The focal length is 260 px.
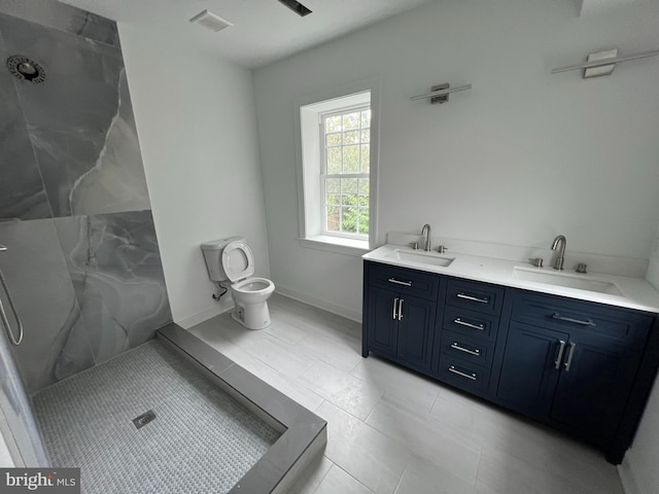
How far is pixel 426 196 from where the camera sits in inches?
83.7

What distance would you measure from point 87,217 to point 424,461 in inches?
109

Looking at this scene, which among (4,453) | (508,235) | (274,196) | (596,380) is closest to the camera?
(4,453)

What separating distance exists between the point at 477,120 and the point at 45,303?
3273 mm

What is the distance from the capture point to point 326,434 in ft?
5.08

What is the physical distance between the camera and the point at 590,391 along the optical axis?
54.2 inches

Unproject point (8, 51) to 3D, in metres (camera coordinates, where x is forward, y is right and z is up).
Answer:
(1.60, -1.94, 1.18)

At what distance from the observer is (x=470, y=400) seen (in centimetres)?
177

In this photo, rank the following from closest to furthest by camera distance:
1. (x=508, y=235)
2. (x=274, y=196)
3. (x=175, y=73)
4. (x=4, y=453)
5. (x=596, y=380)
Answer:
(x=4, y=453) < (x=596, y=380) < (x=508, y=235) < (x=175, y=73) < (x=274, y=196)

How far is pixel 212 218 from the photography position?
9.12 feet

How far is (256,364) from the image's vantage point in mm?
2143

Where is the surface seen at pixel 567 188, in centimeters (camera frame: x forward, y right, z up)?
(164, 148, 36)

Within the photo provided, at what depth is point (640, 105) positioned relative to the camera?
1.41m

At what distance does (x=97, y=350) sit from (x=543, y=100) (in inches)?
145

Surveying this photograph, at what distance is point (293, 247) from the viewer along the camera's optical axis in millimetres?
3145

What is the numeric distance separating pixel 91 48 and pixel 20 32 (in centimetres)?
34

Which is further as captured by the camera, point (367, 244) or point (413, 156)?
point (367, 244)

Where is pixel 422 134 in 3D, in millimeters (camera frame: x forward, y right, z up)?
(2047, 722, 874)

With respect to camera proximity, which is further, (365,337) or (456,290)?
(365,337)

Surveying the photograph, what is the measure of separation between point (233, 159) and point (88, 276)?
1657 mm

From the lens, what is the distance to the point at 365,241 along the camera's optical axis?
281 centimetres

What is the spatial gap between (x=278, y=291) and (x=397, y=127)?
236 centimetres
